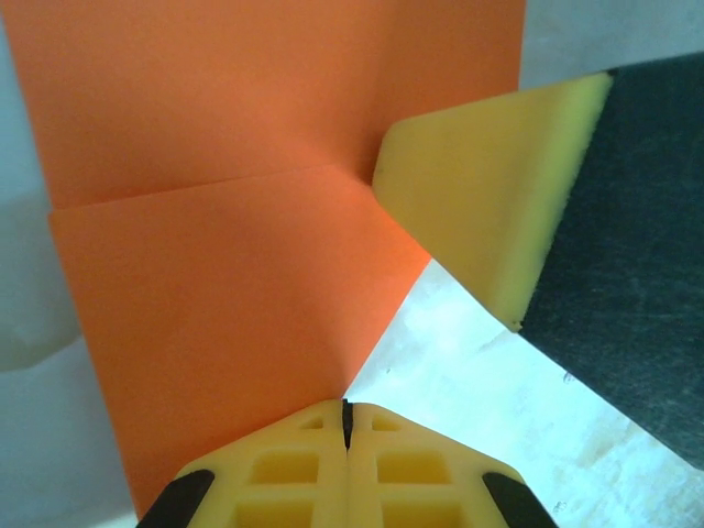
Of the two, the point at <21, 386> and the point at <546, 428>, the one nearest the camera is the point at <21, 386>.
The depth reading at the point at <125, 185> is 2.6 inches.
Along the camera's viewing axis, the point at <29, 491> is 2.9 inches out.
